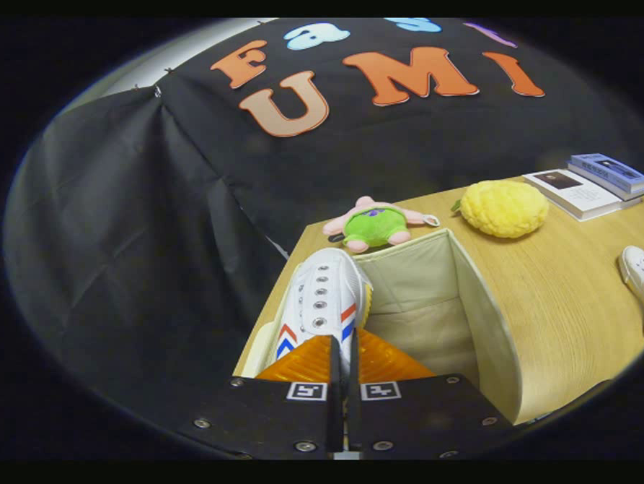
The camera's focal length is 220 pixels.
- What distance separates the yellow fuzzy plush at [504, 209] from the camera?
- 279 millimetres
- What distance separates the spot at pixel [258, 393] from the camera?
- 66 millimetres
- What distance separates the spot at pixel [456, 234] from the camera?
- 389 millimetres
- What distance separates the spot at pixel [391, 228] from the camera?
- 422 millimetres
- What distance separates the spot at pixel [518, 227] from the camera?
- 260 millimetres
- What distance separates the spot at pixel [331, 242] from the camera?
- 548 millimetres
